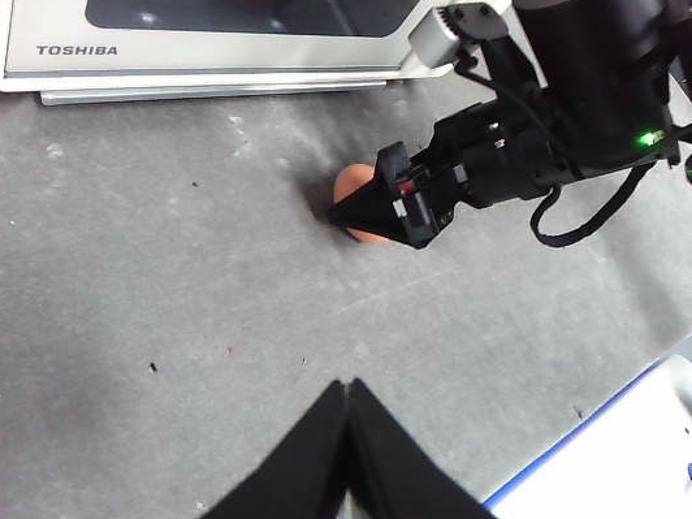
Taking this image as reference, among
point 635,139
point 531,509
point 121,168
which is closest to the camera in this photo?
point 635,139

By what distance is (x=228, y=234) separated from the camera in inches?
14.57

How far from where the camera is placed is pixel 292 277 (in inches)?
14.94

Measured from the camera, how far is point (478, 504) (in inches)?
2.90

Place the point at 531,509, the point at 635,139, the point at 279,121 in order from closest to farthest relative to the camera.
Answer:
the point at 635,139
the point at 531,509
the point at 279,121

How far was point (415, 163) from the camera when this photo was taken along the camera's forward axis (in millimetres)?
386

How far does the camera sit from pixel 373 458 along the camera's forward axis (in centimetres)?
8.6

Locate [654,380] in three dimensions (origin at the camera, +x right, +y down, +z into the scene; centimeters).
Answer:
(27.5, 10.8, 52.9)

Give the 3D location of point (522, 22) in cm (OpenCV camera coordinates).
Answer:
(8.6, -11.5, 28.7)

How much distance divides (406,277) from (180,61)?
8.26 inches

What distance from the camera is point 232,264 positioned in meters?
0.362

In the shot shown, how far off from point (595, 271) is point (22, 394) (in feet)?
1.589

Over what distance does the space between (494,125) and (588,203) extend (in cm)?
31.1

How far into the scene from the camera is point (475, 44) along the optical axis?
31.7 centimetres

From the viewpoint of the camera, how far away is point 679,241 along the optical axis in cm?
67.8

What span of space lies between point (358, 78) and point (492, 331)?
223mm

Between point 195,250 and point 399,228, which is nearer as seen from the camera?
point 195,250

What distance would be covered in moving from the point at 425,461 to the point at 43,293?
0.268 metres

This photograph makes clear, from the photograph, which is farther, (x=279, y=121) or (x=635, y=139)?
(x=279, y=121)

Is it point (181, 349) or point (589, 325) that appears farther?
point (589, 325)

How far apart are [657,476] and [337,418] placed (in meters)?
0.468

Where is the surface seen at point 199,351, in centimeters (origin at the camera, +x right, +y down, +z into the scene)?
(-8.0, 5.1, 32.6)

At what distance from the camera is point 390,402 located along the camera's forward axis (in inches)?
14.79
